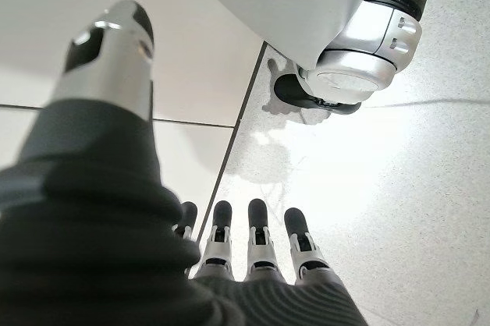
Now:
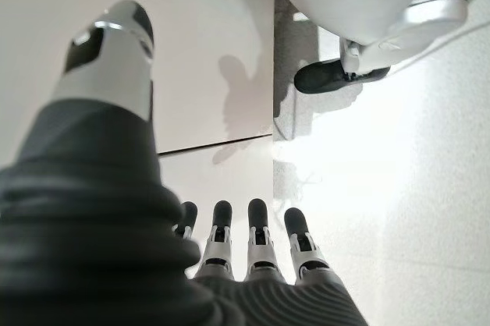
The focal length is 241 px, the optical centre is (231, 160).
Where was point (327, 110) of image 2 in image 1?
[293, 123]
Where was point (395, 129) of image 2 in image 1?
[341, 162]
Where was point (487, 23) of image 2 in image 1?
[456, 98]
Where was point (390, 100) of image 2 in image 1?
[348, 135]
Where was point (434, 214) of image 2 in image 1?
[344, 246]
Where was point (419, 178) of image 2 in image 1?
[344, 211]
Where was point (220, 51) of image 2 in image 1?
[177, 32]
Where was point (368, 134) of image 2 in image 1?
[319, 158]
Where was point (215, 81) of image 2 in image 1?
[161, 59]
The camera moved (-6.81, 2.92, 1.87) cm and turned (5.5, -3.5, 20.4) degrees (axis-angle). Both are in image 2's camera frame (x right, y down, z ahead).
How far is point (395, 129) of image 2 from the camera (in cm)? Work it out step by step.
Same point in image 1: (341, 162)
Lens distortion: too large to triangulate
Depth: about 53.9 cm
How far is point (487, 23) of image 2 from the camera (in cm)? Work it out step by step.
Same point in image 1: (456, 98)
Lens distortion: too large to triangulate
Depth: about 46.0 cm
